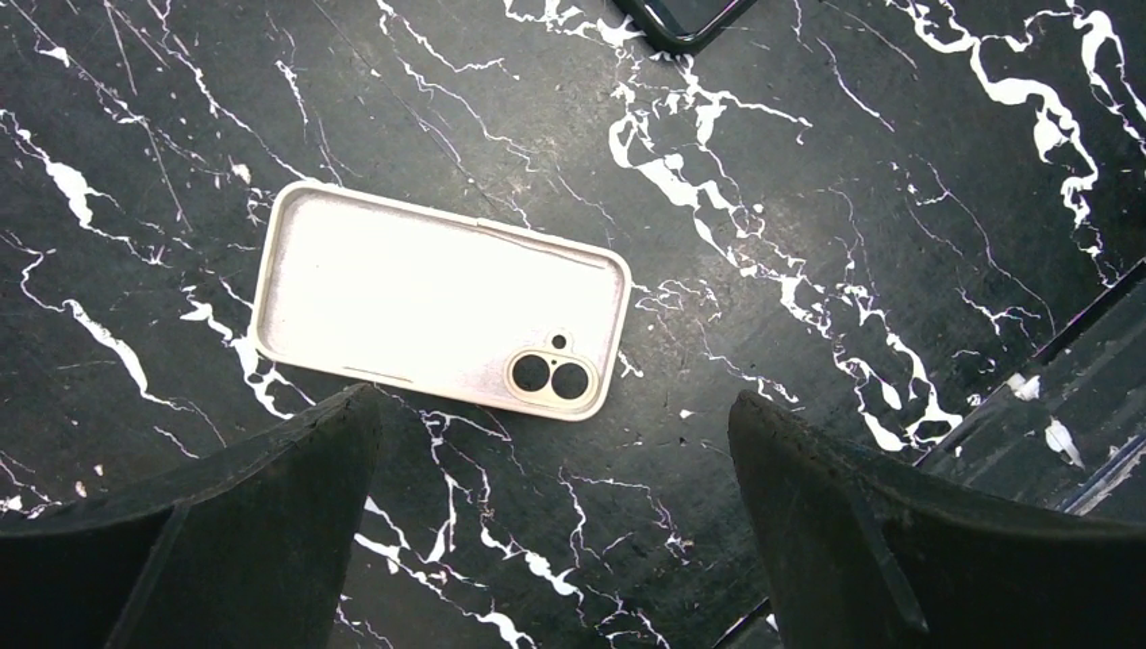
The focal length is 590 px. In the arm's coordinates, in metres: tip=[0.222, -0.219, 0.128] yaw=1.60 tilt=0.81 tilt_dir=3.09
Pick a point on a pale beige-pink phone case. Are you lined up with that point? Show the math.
Pale beige-pink phone case: pixel (439, 300)
Where the gripper would land if it went straight down: (535, 352)
Error right in the picture: about -0.041 m
Error up in the picture: about 0.023 m
Picture right, in the arm's axes = (cos(yaw), sin(yaw)) = (cos(1.60), sin(1.60)) = (-0.029, 1.000)
Picture up, in the arm's axes = (-sin(yaw), cos(yaw)) = (-1.000, -0.029)
Move = error right * picture right + error up * picture up = -0.041 * (-0.029, 1.000) + 0.023 * (-1.000, -0.029) = (-0.022, -0.042) m
Target = tip + move = (0.222, -0.219) + (-0.022, -0.042) = (0.200, -0.261) m
Length of the move = sqrt((-0.022)^2 + (-0.042)^2) = 0.047 m
Lined up (within 0.02 m)? 0.047 >= 0.02, so no
